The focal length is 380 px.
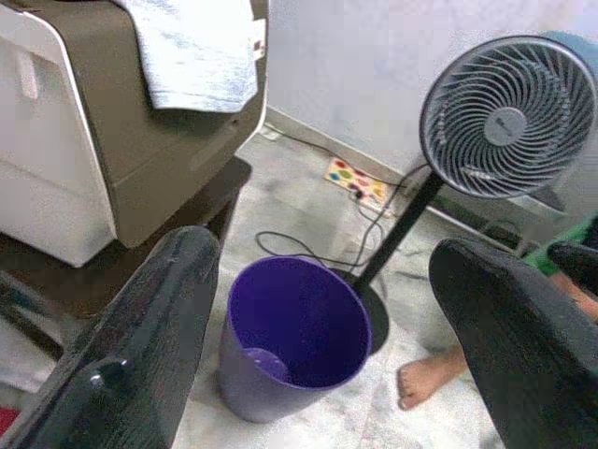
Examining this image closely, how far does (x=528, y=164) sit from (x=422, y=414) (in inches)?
27.43

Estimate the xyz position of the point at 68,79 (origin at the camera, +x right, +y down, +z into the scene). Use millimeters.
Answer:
(-155, -95, 250)

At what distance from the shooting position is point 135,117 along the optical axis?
0.310m

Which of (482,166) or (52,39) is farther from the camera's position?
(482,166)

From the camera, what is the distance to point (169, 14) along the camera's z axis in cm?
31.4

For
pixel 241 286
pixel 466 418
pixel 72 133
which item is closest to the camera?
pixel 72 133

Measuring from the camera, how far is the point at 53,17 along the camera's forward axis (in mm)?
241

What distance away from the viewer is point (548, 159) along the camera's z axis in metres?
0.623

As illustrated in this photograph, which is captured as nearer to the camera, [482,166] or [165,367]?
[165,367]

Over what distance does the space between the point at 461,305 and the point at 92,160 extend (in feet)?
0.956

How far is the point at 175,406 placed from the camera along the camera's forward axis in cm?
7.5

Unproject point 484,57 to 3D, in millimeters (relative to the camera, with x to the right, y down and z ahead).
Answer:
(279, -259, 593)

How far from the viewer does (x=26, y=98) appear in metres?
0.271

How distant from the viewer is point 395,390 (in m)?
1.011

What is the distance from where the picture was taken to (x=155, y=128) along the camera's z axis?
13.38 inches

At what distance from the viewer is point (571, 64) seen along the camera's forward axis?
574 mm

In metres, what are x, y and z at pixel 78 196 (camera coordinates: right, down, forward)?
(-0.202, -0.024, 0.338)

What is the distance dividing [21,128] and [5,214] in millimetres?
164

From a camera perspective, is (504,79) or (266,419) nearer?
(504,79)

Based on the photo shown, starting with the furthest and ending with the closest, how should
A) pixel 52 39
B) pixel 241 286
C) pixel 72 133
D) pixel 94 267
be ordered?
pixel 241 286
pixel 94 267
pixel 72 133
pixel 52 39

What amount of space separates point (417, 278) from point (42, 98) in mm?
1275

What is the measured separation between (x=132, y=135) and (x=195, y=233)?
0.262 m

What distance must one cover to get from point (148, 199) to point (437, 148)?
0.503 meters
